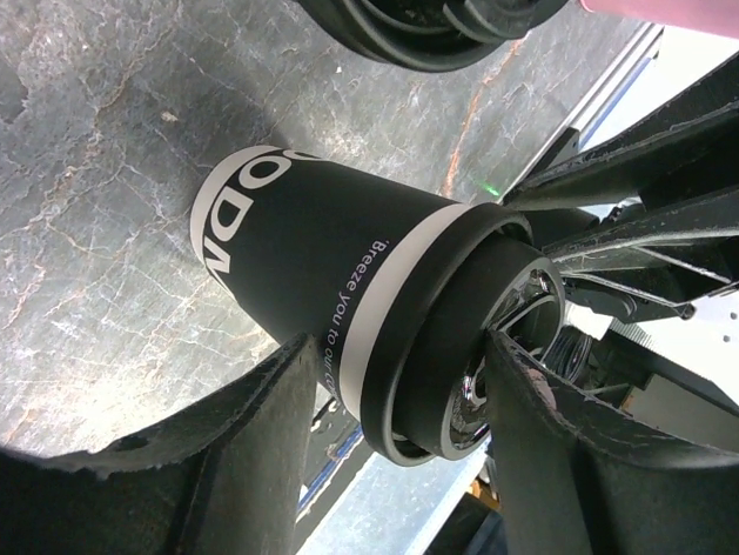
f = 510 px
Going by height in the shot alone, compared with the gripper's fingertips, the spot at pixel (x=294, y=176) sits higher.
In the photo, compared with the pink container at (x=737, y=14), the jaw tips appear lower.
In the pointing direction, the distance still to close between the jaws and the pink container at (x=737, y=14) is 9.3 in.
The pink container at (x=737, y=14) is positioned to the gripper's right.
